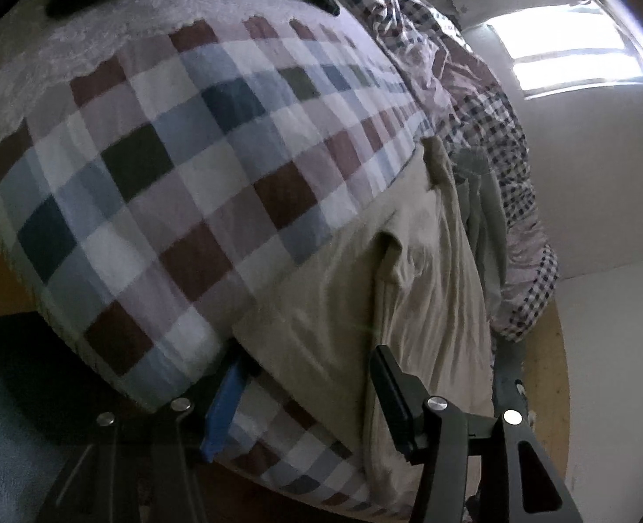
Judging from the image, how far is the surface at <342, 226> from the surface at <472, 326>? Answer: ~8.7 inches
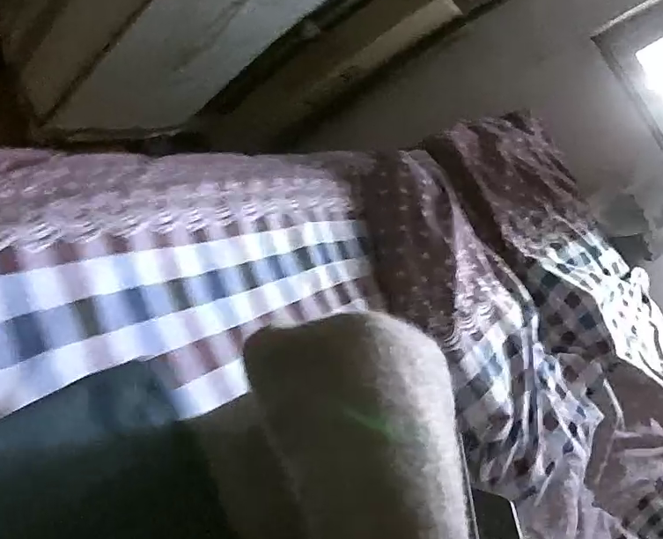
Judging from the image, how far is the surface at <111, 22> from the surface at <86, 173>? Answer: ~18.2 inches
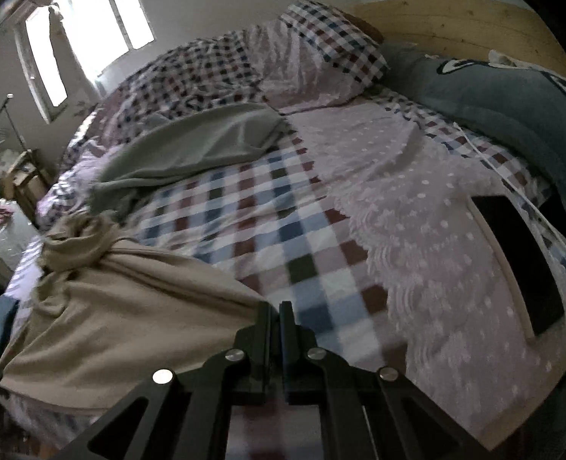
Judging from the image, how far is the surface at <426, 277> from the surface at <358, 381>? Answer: ~4.9 inches
